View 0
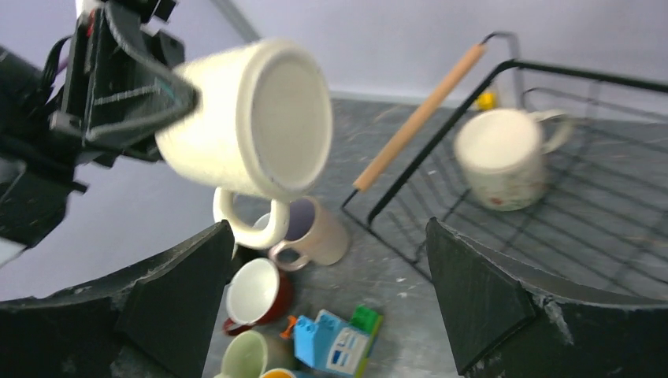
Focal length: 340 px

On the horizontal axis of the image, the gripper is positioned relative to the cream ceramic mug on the left.
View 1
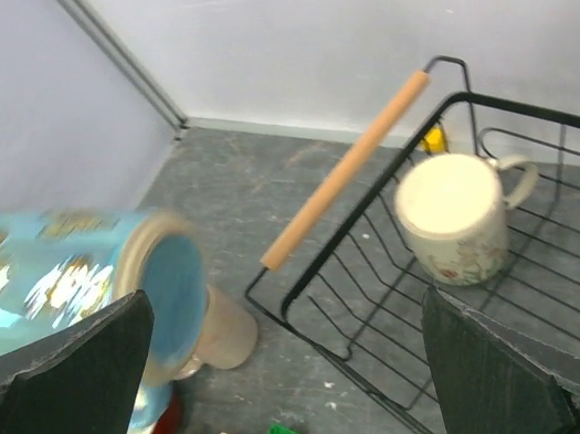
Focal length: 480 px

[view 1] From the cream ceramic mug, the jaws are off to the left as seen in the photo.
